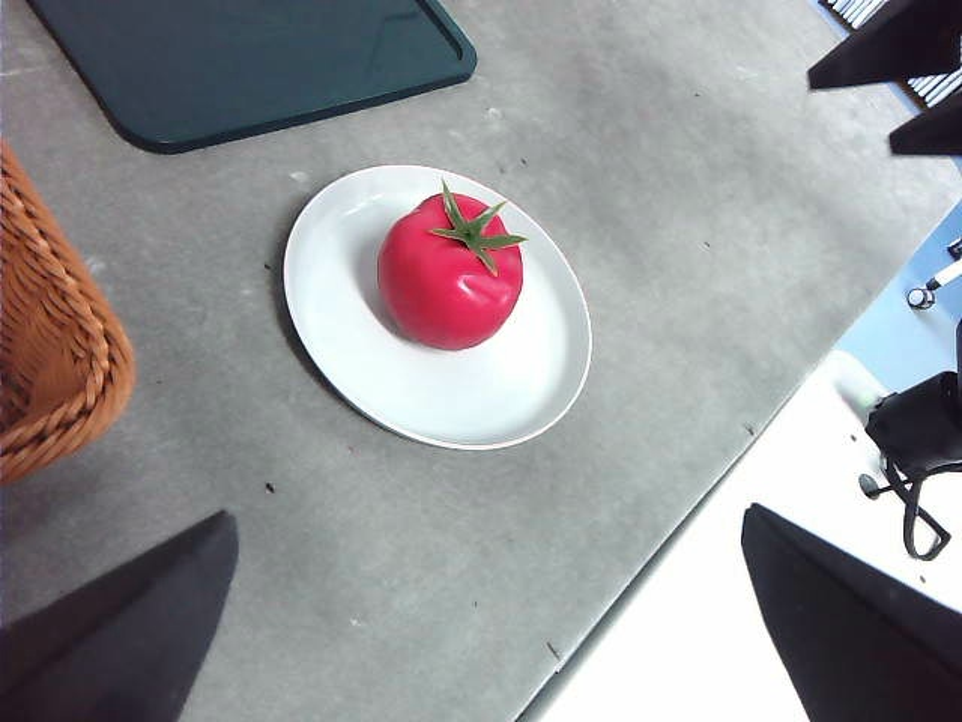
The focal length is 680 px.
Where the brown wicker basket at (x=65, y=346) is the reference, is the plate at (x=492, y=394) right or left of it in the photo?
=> right
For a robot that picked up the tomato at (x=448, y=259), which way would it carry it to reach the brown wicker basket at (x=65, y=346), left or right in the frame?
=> left
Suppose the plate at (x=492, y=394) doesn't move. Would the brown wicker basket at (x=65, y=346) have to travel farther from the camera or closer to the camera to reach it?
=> farther
